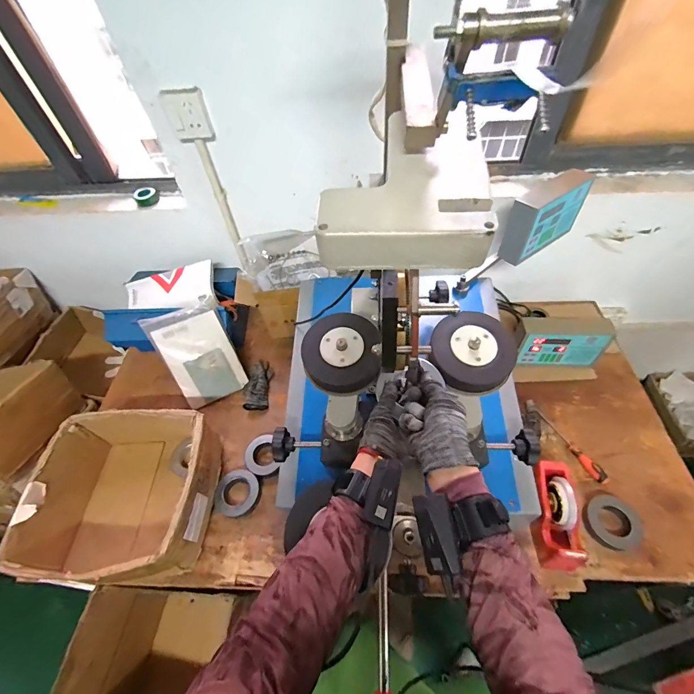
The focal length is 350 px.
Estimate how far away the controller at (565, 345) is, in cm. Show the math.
Opposite edges: (515, 335), (615, 335)
Actual span: about 27.3 cm
Span in pixels = 615 - 515 = 100 px
Distance from the camera = focal length * actual span / span in pixels = 350 * 27.3 / 100 = 95.5 cm
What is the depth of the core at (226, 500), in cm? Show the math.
Opposite edges: (237, 469), (237, 518)
Actual span: about 11.8 cm
Span in pixels = 518 - 469 = 49 px
Distance from the camera = focal length * actual span / span in pixels = 350 * 11.8 / 49 = 84.3 cm
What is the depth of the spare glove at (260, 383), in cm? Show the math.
Opposite edges: (261, 360), (254, 411)
Actual span: about 15.2 cm
Span in pixels = sqrt((261 - 254)^2 + (411 - 360)^2) = 51 px
Distance from the camera = focal length * actual span / span in pixels = 350 * 15.2 / 51 = 104.3 cm
